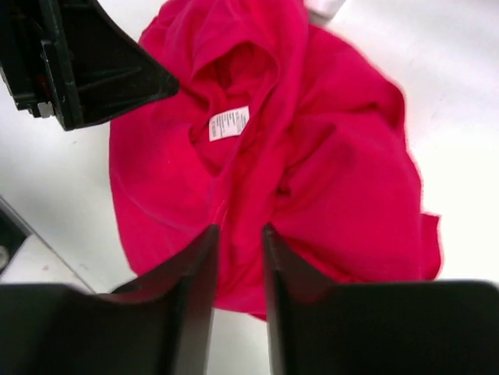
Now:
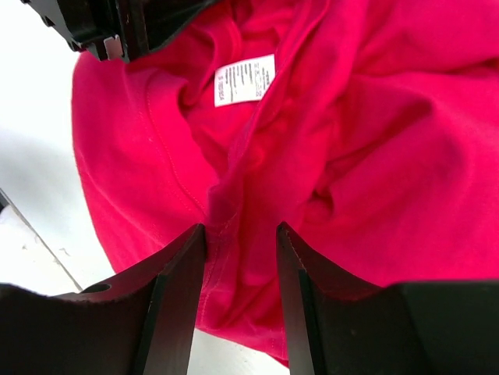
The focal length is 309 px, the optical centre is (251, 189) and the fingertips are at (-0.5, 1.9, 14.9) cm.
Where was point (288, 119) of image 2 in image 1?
[259, 144]
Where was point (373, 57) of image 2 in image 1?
[307, 105]
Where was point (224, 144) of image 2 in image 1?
[218, 164]
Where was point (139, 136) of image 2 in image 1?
[161, 160]
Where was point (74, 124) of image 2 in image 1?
[111, 155]
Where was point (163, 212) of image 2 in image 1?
[179, 206]
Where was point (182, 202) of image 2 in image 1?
[192, 200]
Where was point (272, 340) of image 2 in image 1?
[257, 297]
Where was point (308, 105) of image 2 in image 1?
[270, 132]
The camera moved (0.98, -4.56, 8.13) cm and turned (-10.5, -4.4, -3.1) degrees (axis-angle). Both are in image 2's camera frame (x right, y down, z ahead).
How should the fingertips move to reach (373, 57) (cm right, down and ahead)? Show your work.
In image 1: (307, 105)
Lens distortion: small
With the camera's turn undone = (307, 105) rotated by (10.5, 4.4, 3.1) degrees = (343, 42)
Shift in x = 343 - 373 = -30 px
Pixels from centre = 343 - 251 = 92 px
Depth = (focal length × move right - pixels from centre × move ahead) / shift = (309 × 0.98 - 92 × 8.13) / (-30) = (302.82 - 747.96) / (-30) = -445.14 / (-30) = 14.8 cm
Right of the camera = (x - centre x) × depth / focal length = (373 - 251) × 14.8 / 309 = 5.8 cm
Down from the camera = (y - centre y) × depth / focal length = (57 - 189) × 14.8 / 309 = -6.3 cm
From the fingertips = (right, down, depth) - fingertips = (5.8, -6.3, 14.8) - (-0.5, 1.9, 14.9) = (6.3, -8.2, -0.1) cm
Between the fingers? no
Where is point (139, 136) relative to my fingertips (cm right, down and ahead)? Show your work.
In image 1: (161, 160)
Lens distortion: small
With the camera's turn undone = (161, 160) rotated by (10.5, 4.4, 3.1) degrees = (187, 98)
Shift in x = 187 - 139 = 48 px
Pixels from centre = 187 - 251 = -64 px
Depth = (focal length × move right - pixels from centre × move ahead) / shift = (309 × 0.98 - (-64) × 8.13) / 48 = (302.82 - (-520.32)) / 48 = 823.14 / 48 = 17.1 cm
Right of the camera = (x - centre x) × depth / focal length = (139 - 251) × 17.1 / 309 = -6.2 cm
Down from the camera = (y - centre y) × depth / focal length = (136 - 189) × 17.1 / 309 = -2.9 cm
From the fingertips = (right, down, depth) - fingertips = (-6.2, -2.9, 17.1) - (-0.5, 1.9, 14.9) = (-5.7, -4.8, 2.2) cm
Between the fingers? no
